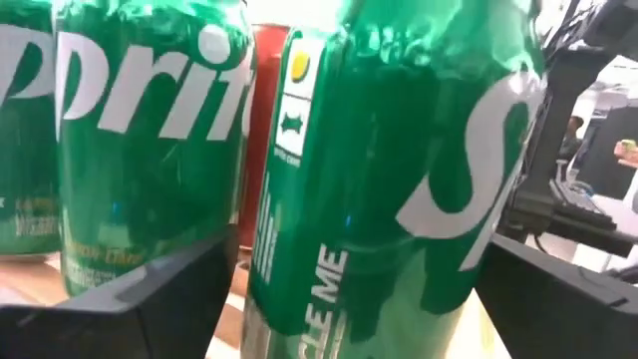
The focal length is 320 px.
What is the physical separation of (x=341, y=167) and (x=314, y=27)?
0.029 meters

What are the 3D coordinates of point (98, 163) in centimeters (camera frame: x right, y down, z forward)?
(-6.8, -0.6, 9.7)

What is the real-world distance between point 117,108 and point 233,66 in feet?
0.121

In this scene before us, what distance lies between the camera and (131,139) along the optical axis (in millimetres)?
95

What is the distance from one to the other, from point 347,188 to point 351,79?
0.022m

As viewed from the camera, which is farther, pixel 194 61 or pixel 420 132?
pixel 194 61

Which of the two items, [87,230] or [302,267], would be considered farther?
[87,230]

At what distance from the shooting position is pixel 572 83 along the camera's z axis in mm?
521

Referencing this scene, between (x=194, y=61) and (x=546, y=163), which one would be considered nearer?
(x=194, y=61)

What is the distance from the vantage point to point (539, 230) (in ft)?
1.870

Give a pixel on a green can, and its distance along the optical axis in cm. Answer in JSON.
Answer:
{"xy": [388, 171], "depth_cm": 6.5}

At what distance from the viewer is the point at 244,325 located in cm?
9.5

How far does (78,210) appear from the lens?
104 millimetres

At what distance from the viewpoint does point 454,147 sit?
63mm

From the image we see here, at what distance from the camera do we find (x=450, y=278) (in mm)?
75

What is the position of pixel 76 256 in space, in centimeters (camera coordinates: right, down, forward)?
(-8.3, 2.5, 10.8)

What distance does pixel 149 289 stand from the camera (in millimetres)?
62

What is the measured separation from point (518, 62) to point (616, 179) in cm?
442.9
